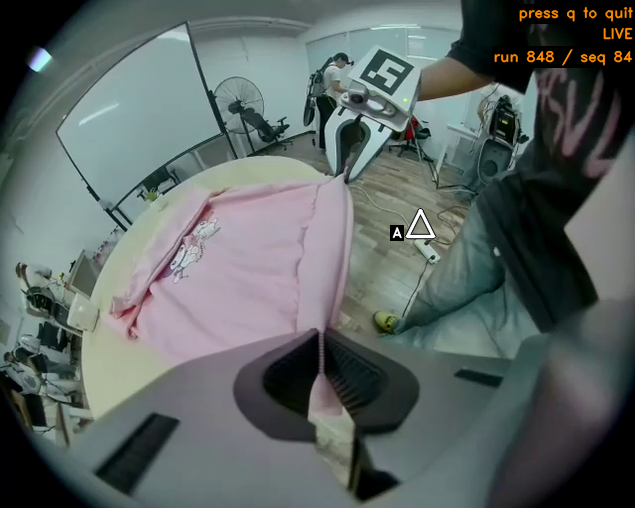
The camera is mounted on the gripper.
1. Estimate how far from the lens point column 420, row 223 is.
roughly 4.0 ft
